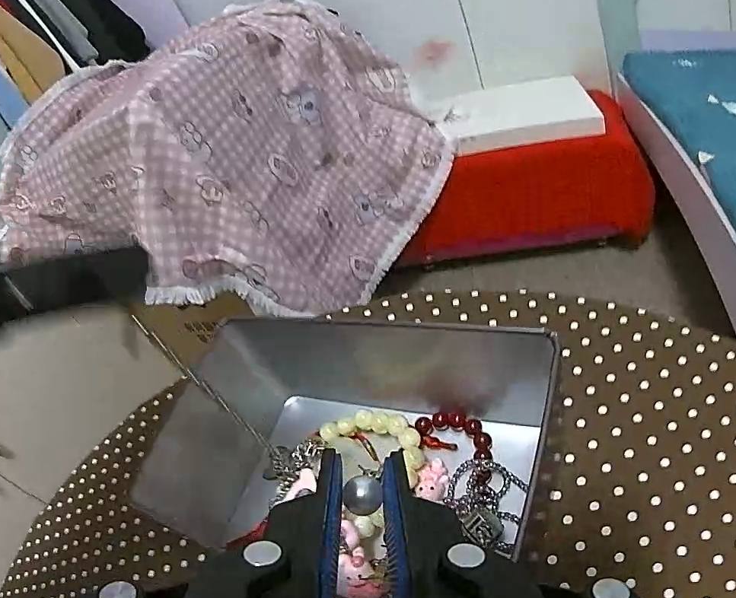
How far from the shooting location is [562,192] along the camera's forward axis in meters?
1.05

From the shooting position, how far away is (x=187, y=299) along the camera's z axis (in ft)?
2.33

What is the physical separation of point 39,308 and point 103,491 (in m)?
0.21

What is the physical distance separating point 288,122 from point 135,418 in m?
0.77

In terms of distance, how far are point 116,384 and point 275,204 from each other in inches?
22.17

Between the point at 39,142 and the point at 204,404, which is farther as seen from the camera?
the point at 39,142

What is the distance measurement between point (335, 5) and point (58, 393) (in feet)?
3.88

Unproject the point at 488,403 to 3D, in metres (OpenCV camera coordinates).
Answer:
(0.049, 0.042, 0.183)

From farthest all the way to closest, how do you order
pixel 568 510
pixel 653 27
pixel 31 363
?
pixel 653 27 > pixel 31 363 > pixel 568 510

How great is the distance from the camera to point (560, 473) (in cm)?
17.0

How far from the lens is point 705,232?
699 millimetres

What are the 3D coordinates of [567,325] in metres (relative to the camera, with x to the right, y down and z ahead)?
(0.099, 0.011, 0.220)

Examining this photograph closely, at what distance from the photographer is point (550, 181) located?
1.04 metres

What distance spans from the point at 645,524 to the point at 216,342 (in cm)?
19.4

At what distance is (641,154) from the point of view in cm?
95.3

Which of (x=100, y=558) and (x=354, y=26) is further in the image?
(x=354, y=26)

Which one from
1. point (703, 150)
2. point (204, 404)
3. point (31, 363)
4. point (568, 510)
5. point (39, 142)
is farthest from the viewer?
point (39, 142)

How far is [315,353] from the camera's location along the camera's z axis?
19.9cm

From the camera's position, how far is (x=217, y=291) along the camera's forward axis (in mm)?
758

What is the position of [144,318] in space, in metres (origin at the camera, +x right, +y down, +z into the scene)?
(-0.543, 0.038, 1.053)

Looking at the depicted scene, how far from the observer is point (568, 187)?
1.04 meters

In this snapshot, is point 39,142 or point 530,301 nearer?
point 530,301

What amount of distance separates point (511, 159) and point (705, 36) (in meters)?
0.77
